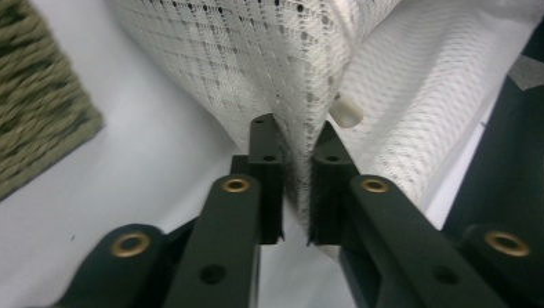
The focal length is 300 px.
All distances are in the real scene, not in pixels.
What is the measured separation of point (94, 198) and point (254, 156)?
8.9cm

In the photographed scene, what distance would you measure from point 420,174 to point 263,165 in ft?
0.301

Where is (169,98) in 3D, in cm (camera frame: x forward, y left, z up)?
(16.4, 5.7, 3.0)

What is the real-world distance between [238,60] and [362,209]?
0.066 m

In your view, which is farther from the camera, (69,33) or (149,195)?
(69,33)

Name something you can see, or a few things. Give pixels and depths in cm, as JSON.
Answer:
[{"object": "small white button", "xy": [348, 113], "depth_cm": 15.3}]

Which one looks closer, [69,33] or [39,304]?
[39,304]

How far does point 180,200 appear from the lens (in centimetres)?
13.6

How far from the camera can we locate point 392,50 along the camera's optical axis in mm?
194

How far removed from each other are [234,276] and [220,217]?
0.056 feet

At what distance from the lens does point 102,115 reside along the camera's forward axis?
0.148 meters

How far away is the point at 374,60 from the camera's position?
0.622ft

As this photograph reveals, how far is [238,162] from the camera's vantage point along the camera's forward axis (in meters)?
0.092

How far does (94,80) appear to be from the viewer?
16.4 centimetres

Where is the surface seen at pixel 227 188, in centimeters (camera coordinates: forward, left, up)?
(7.5, 1.1, -0.9)

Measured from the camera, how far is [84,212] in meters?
0.128

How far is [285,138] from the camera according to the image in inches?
3.93

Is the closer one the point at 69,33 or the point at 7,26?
the point at 7,26
